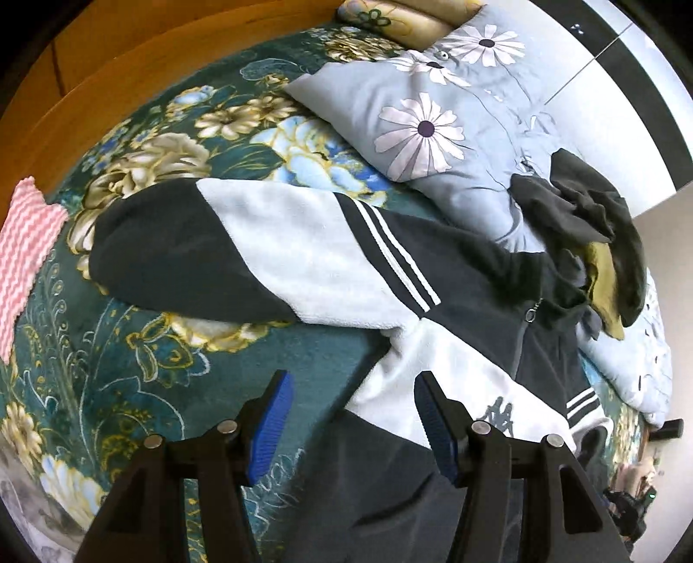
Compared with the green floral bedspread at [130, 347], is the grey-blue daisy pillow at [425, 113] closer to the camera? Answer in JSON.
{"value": false}
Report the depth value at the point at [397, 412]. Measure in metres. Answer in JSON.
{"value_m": 0.241}
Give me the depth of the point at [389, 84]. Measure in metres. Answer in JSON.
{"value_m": 0.298}
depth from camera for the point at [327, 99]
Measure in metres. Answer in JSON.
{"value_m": 0.290}
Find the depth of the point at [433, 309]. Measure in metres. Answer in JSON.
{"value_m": 0.281}
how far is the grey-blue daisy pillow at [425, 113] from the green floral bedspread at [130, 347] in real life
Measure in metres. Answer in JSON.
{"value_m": 0.455}
